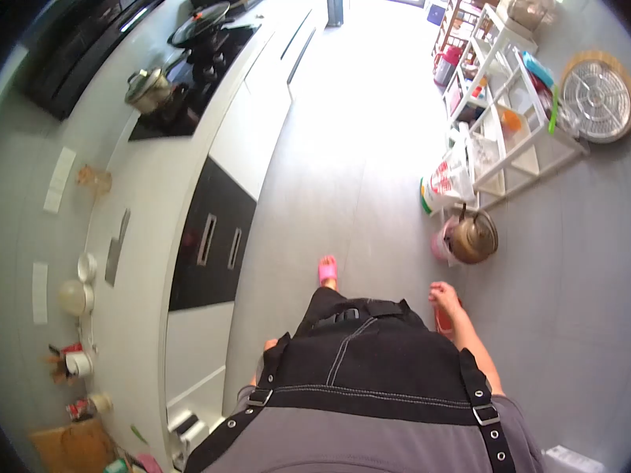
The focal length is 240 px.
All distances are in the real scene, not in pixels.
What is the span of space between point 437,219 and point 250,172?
3.890 feet

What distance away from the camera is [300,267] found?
4.543 ft

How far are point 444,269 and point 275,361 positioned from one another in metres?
1.405

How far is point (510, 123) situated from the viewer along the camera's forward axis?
74.2cm

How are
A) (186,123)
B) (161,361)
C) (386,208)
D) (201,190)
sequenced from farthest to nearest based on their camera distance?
(386,208)
(201,190)
(186,123)
(161,361)

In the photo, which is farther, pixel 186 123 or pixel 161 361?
pixel 186 123

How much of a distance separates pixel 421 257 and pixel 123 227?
5.096 ft

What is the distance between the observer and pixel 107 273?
0.692 m

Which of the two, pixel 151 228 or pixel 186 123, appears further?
pixel 186 123

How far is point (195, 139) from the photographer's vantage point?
72.8 cm

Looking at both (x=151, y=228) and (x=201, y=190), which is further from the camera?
(x=201, y=190)

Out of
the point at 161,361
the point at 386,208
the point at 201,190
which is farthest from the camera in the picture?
the point at 386,208

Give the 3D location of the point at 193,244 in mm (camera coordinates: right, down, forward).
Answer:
(-631, 32, 1138)

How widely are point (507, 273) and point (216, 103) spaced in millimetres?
1552

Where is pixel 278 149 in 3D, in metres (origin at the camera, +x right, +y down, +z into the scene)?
(-0.247, -0.582, 1.533)

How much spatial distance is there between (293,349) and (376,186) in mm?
1333

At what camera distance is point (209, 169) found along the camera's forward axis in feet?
3.031

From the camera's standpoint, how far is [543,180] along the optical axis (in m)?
0.699

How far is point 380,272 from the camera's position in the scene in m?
1.408

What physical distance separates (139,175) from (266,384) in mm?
880

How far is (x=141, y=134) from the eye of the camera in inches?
29.69

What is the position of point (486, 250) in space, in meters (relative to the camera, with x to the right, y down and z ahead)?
(0.794, 0.058, 0.927)

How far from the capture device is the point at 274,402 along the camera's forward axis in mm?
210
